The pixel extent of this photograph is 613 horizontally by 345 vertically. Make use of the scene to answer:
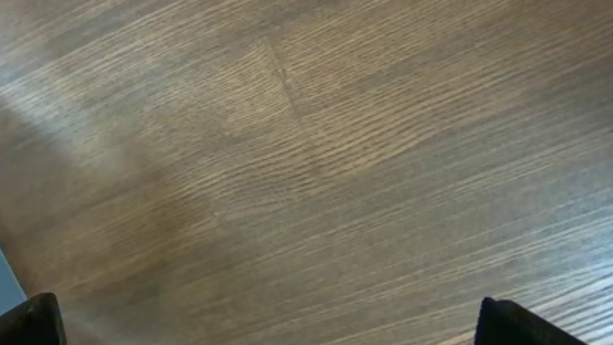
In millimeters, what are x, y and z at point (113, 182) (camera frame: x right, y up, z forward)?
(-129, -6, 324)

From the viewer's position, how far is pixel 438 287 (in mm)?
318

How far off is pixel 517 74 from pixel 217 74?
0.184 meters

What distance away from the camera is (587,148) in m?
0.302

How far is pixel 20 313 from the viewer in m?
0.080

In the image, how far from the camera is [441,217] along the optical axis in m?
0.313

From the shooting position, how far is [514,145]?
0.305 metres

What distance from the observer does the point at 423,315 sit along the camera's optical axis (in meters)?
0.321

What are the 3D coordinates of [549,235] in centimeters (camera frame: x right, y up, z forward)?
(14.7, -3.8, 31.0)

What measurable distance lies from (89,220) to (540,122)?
295 millimetres

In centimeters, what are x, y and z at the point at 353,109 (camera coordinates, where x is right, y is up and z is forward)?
(2.9, 4.0, 30.8)

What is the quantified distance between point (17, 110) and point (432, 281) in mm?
295

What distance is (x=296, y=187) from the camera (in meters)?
0.316

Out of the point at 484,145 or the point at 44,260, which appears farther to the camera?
the point at 44,260

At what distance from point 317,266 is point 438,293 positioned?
77 millimetres

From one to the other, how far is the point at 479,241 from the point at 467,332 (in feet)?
0.188

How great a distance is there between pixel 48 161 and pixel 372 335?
0.243 meters

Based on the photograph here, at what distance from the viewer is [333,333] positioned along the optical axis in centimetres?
32.7

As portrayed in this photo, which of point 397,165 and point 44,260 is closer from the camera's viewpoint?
point 397,165

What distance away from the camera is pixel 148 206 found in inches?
12.78
